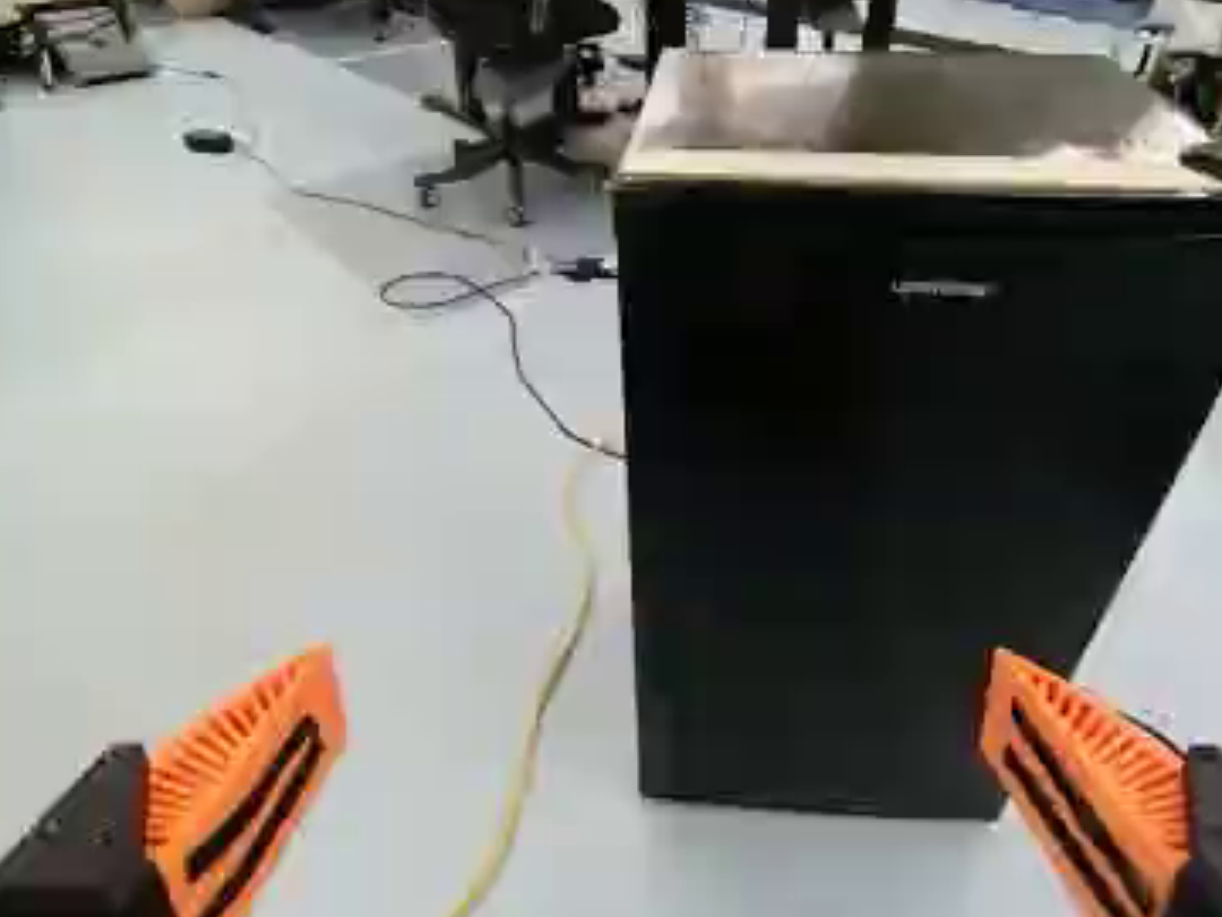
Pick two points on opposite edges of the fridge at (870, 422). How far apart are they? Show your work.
True size ≈ 44.8 cm
Opposite edges: (627, 409), (1193, 441)
Size in pixels = sqrt((1193 - 627)^2 + (441 - 409)^2) = 567 px
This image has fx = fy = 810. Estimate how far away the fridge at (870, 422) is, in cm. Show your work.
Distance from the camera = focal length * true size / size in pixels = 810 * 44.8 / 567 = 64.0 cm
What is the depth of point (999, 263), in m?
0.554
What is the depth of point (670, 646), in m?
0.849
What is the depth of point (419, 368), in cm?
186.1
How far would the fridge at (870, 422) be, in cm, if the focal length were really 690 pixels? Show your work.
Distance from the camera = focal length * true size / size in pixels = 690 * 44.8 / 567 = 54.5 cm
